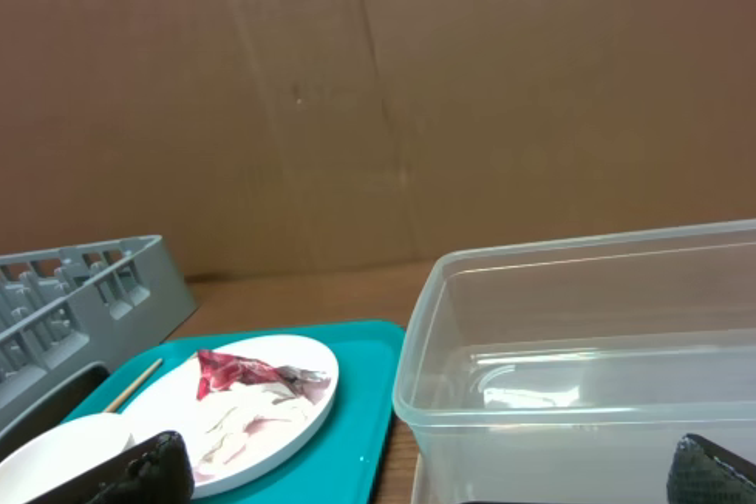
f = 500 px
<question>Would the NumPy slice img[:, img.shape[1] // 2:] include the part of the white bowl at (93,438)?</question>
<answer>no</answer>
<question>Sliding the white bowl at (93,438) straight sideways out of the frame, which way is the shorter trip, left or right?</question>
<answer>left</answer>
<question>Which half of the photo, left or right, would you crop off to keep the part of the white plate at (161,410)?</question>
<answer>right</answer>
